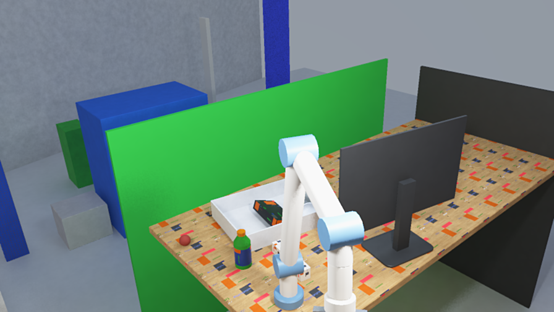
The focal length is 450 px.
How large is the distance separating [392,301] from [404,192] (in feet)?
4.687

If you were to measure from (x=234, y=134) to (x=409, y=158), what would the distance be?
3.386ft

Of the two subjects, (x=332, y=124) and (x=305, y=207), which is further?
(x=332, y=124)

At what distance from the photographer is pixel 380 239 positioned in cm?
168.4

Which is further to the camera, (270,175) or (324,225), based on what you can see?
(270,175)

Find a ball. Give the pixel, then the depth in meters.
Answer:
[185, 240], 1.673 meters

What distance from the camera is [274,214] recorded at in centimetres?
176.2

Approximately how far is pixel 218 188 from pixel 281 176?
36.5cm

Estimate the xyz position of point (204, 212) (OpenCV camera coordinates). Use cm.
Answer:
(-30.7, 23.6, 191.3)

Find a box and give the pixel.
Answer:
[269, 211]

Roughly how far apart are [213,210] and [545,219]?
1.770 metres

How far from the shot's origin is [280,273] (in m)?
1.322

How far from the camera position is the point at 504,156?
7.609 feet

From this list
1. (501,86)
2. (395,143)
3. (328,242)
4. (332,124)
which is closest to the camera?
(328,242)

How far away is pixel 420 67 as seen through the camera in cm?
271.4

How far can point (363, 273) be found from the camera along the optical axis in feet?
5.005

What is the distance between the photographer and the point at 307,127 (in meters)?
2.624

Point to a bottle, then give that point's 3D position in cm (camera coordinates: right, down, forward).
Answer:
(242, 250), at (-11.6, 31.8, 152.8)

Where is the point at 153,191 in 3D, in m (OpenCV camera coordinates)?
(-0.571, 0.165, 2.095)

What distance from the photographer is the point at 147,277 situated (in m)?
2.225

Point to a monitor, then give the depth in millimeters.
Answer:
[400, 184], 1512 millimeters
